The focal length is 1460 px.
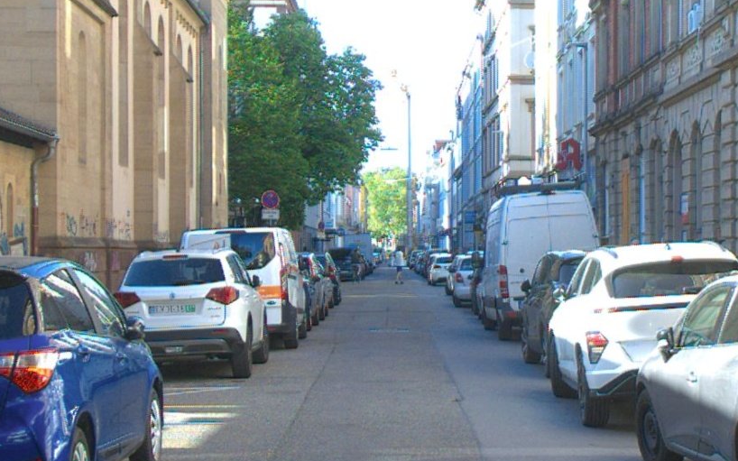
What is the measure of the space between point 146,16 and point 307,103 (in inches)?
1100

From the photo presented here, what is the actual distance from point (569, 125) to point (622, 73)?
10.9 meters

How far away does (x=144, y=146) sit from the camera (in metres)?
37.4

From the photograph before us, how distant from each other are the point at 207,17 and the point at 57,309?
4130cm

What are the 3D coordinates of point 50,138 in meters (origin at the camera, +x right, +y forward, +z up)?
(-5.71, 26.40, 1.57)

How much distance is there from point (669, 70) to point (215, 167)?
2240cm

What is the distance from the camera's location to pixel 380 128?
68427 mm

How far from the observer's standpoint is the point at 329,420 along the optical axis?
13397 millimetres

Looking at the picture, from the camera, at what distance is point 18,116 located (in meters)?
25.2

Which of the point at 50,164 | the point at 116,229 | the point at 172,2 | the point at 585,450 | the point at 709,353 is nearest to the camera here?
the point at 709,353

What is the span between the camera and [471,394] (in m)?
16.0

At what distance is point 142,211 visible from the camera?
3741 centimetres

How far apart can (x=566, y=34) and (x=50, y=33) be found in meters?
26.3

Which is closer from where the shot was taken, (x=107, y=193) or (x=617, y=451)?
(x=617, y=451)

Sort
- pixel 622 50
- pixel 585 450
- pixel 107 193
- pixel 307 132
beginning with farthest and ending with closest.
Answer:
pixel 307 132, pixel 622 50, pixel 107 193, pixel 585 450

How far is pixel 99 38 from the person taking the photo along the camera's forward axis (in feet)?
101

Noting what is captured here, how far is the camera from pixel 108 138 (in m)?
31.3

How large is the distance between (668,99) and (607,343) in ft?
59.9

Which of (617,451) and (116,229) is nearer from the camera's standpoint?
(617,451)

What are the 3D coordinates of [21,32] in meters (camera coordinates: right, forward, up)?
(-6.29, 26.70, 3.43)

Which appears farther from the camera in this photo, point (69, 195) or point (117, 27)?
point (117, 27)

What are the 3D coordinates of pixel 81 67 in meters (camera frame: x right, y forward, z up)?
(-5.77, 29.58, 3.13)

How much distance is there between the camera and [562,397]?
16.0 m
